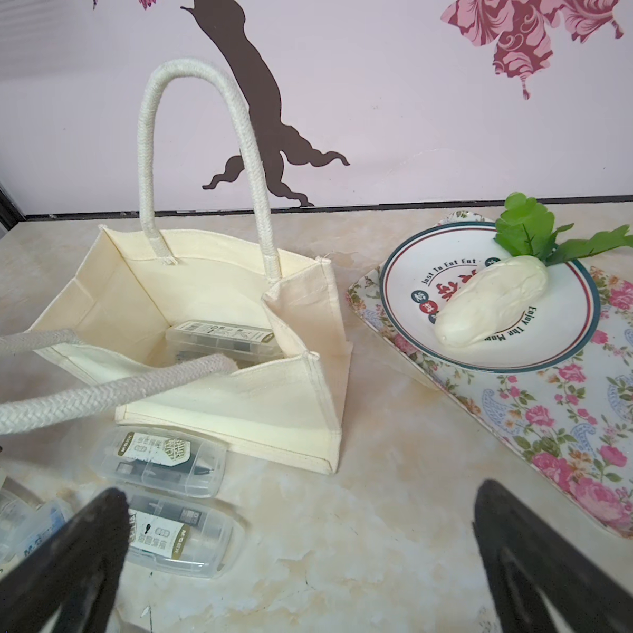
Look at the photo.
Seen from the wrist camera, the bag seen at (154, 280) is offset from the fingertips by 15.1 cm to the left.
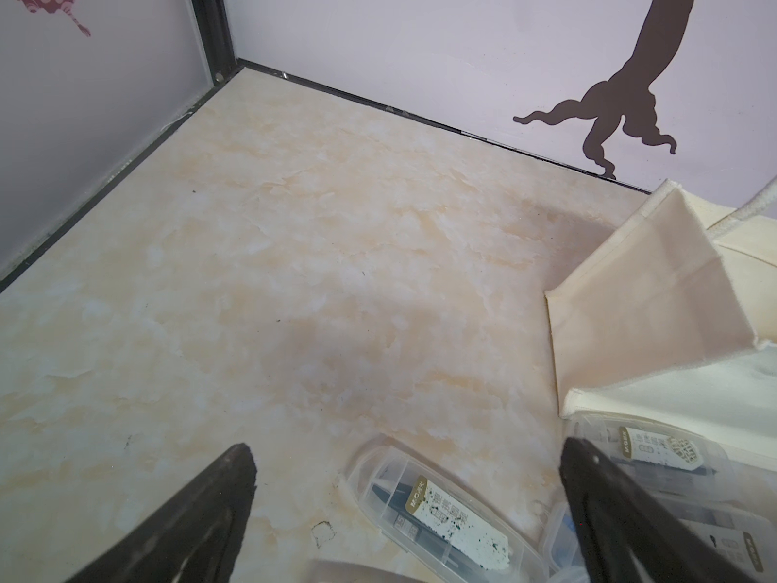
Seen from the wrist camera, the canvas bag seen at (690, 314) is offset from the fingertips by 17.7 cm to the right.
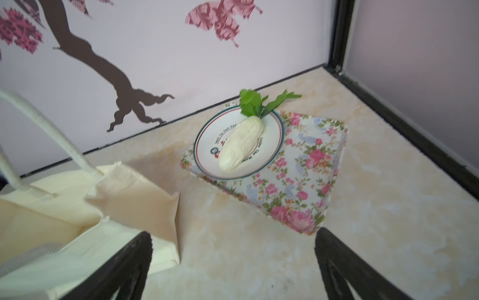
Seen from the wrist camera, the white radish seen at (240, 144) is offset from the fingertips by 1.0 cm to the right.
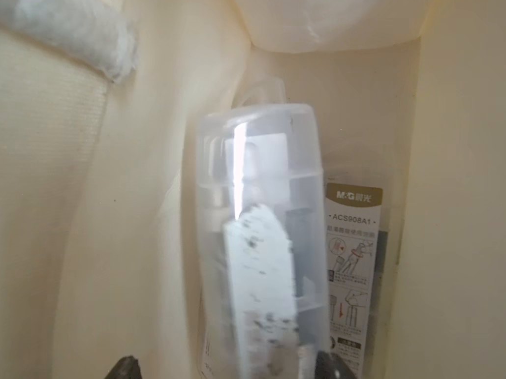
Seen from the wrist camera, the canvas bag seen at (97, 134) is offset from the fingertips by 3.3 cm to the left.
